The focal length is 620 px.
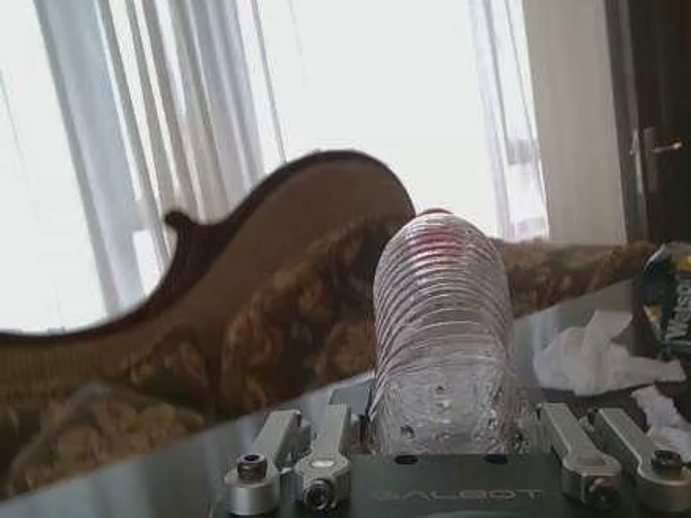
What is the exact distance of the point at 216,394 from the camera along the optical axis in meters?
1.58

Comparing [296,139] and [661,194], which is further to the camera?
[296,139]

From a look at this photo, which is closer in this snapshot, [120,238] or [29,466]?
[29,466]

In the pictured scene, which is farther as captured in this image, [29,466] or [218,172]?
[218,172]

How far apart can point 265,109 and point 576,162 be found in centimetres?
126.8

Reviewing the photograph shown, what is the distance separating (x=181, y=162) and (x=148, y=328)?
0.85 metres

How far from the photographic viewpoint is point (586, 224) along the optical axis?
2.46m

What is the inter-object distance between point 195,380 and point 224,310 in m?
0.26

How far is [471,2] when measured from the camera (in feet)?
9.78

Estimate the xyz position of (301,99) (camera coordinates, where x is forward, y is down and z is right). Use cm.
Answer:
(257.8, -65.5, -17.6)

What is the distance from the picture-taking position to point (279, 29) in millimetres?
2524

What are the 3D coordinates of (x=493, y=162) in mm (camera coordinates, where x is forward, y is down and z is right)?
(3103, -490, 755)

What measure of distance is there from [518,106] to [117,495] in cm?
303.8

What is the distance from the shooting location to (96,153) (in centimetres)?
220.3

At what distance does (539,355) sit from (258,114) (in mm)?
2135

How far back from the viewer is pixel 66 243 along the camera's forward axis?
7.105ft

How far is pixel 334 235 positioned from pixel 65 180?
101.1 cm

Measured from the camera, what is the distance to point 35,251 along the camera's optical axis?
6.968ft

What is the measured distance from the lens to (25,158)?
2096 millimetres

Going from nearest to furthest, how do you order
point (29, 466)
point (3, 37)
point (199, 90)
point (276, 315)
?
point (29, 466), point (276, 315), point (3, 37), point (199, 90)

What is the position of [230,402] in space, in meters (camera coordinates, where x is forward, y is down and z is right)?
(1.546, 0.349, -0.276)

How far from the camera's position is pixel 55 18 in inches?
83.60

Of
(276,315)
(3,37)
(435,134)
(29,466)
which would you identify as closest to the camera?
(29,466)
